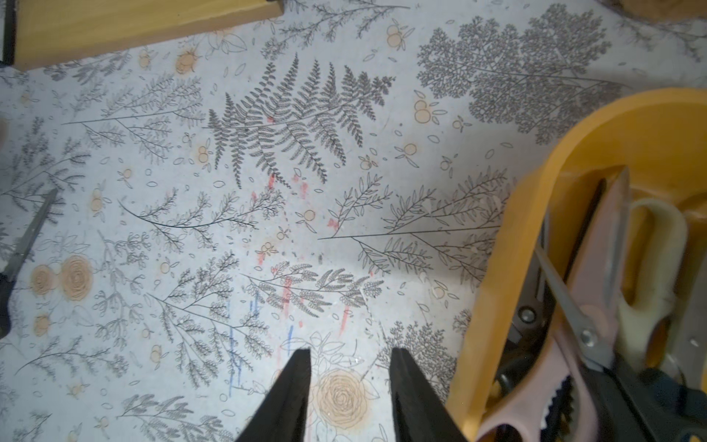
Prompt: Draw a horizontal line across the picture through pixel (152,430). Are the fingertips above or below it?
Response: Above.

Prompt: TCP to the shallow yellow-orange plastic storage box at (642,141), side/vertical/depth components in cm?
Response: Right 14.0 centimeters, up 6.6 centimeters and forward 6.1 centimeters.

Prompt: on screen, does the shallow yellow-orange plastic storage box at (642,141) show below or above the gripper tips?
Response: Above.

